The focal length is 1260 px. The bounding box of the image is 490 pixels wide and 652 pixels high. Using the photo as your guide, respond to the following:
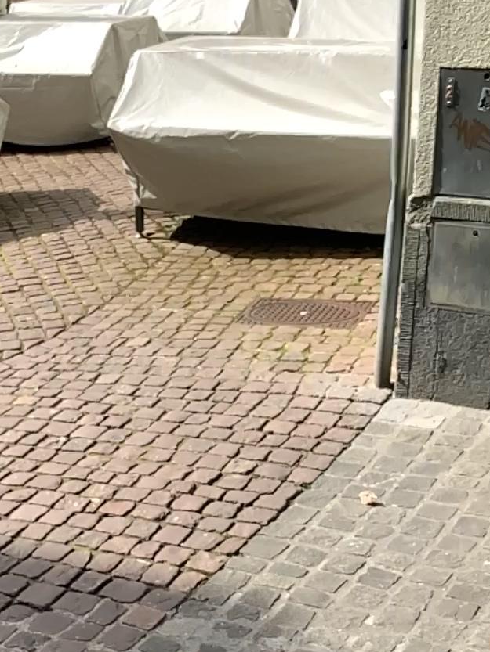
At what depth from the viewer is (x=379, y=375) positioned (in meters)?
4.52

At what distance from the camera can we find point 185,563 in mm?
3432

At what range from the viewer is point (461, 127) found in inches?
161

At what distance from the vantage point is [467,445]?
4122 millimetres

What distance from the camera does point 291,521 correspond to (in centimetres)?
365
